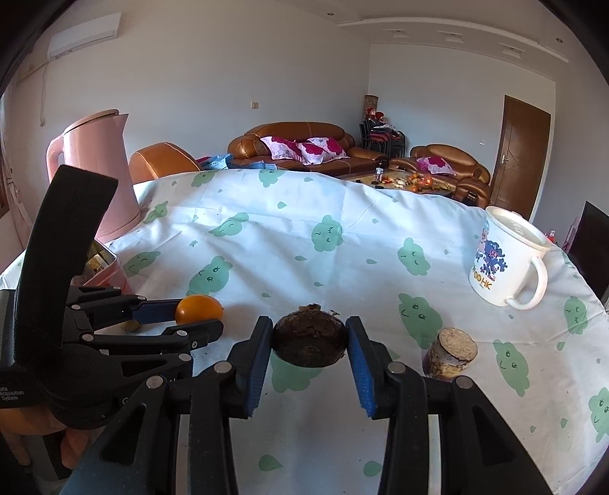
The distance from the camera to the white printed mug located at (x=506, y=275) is 18.8 centimeters.
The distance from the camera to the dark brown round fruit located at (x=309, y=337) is 10.3 centimeters.
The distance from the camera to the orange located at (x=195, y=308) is 16.5 centimeters.
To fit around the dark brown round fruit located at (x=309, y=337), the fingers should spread 3.5 centimeters.
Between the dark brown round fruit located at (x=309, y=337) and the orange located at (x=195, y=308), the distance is 10.8 centimeters.
